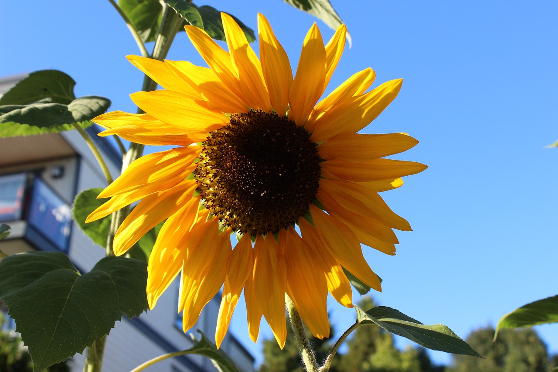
Prompt: In the real world, how wide is the sunflower? Roughly is fine. Tell me briefly.
Response: It measures about 20 centimeters.

Prompt: I'm wondering how far the green leaf at (416, 330) is from the sunflower at (257, 178). Roughly is fine. Tell me briefly.
Response: Looks like 15 centimeters.

Prompt: Could you tell me how long the yellow petal at (233, 284) is in the real world? Roughly is fine. Tell me briefly.
Response: Estimated 7 centimeters.

Prompt: How far is the green leaf at (416, 330) from where the picture was taken? Roughly is fine. Tell me briefly.
Response: 44 centimeters, roughly.

Prompt: depth of the sunflower
Roughly is fine. Tell me briefly.
Response: Roughly 52 centimeters.

Prompt: depth of the yellow petal at (233, 284)
Roughly is fine. Tell me briefly.
Response: 49 centimeters from the camera.

